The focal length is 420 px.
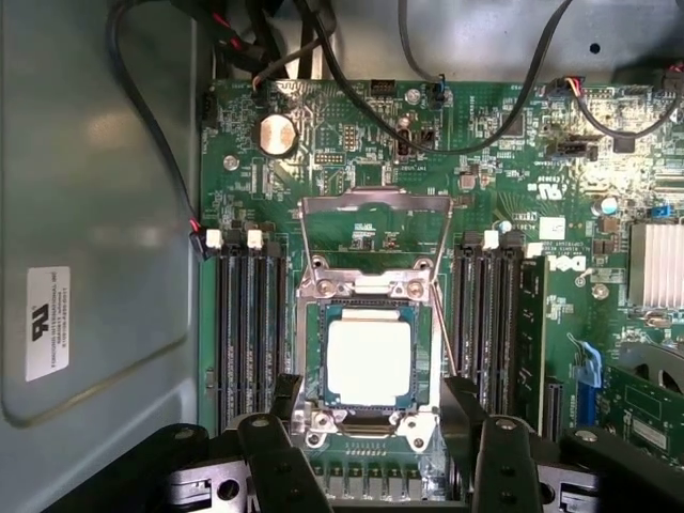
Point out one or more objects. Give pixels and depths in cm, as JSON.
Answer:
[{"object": "cpu", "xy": [368, 361], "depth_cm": 21.4}, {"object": "green motherboard", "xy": [352, 159], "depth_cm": 21.9}]

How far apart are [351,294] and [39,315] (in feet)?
0.445

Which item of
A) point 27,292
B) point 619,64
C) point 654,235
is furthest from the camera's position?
point 619,64

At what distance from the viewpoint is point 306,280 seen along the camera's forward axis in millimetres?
218

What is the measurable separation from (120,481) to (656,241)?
0.241m

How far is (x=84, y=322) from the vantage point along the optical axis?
132mm

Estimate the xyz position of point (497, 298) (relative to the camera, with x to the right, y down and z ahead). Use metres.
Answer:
(0.080, 0.019, 0.215)

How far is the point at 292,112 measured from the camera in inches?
8.62

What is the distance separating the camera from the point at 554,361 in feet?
0.723

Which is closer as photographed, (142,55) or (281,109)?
(142,55)

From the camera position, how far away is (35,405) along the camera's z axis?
0.368 feet

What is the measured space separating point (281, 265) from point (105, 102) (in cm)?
10.8

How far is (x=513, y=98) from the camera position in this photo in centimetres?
21.6

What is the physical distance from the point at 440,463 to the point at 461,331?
2.84 inches

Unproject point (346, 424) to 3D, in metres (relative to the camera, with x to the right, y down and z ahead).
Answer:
(0.003, 0.086, 0.221)

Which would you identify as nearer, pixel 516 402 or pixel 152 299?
pixel 152 299

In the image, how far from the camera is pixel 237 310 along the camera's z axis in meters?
0.220

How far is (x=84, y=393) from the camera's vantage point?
0.435 feet
